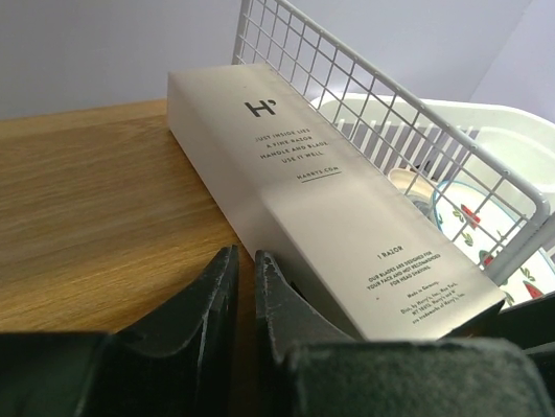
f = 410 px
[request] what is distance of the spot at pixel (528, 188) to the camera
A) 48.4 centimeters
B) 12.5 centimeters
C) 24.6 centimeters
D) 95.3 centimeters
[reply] B)
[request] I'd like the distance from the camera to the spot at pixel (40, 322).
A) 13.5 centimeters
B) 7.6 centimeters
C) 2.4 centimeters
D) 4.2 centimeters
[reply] A)
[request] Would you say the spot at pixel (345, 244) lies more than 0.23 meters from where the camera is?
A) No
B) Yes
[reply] A)
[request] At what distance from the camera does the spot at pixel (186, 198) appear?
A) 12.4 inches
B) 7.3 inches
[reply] B)
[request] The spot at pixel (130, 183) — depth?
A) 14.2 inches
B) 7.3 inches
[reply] B)
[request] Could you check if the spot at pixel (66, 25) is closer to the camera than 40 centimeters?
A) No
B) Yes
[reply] B)
